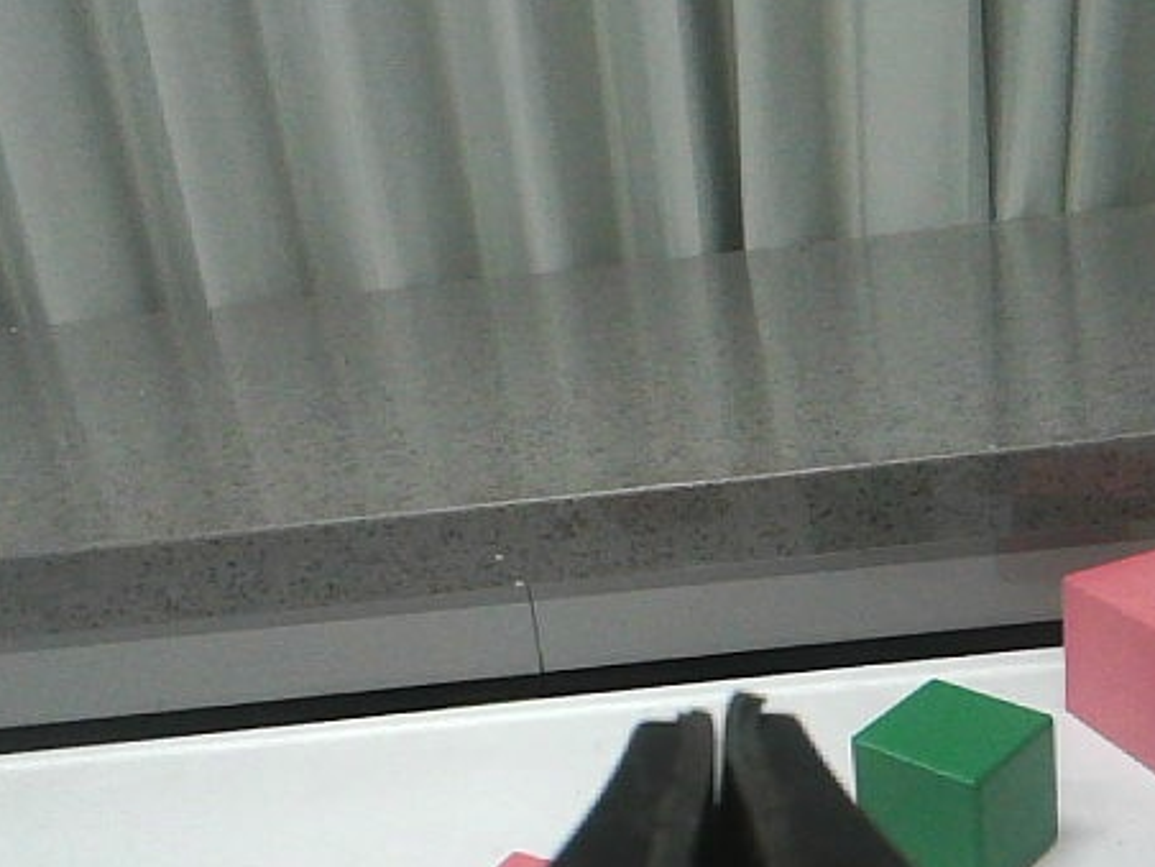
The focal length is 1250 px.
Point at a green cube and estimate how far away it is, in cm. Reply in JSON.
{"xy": [954, 763], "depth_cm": 39.8}
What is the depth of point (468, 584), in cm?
55.5
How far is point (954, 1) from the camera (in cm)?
102.6
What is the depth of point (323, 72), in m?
1.05
